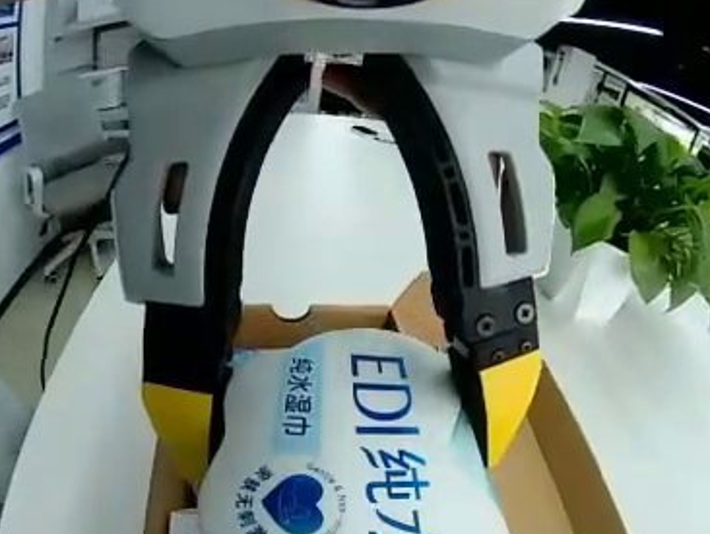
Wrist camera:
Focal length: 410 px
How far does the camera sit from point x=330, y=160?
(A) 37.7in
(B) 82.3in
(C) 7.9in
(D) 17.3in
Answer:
A
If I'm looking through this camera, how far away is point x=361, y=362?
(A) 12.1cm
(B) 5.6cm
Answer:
A
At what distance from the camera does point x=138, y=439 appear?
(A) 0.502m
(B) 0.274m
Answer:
B
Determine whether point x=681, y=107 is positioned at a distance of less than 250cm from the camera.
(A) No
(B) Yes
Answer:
A
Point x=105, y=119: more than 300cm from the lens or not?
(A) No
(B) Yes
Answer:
A
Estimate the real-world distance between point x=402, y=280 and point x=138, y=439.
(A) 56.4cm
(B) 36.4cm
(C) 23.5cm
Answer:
B
